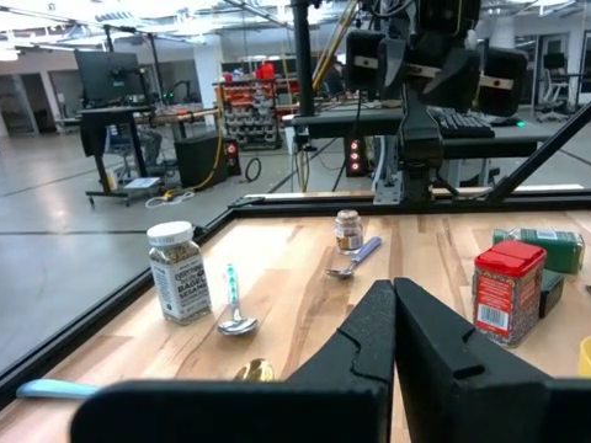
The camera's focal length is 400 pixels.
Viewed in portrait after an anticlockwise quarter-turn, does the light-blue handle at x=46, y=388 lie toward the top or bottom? Bottom
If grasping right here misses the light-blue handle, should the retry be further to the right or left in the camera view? Left
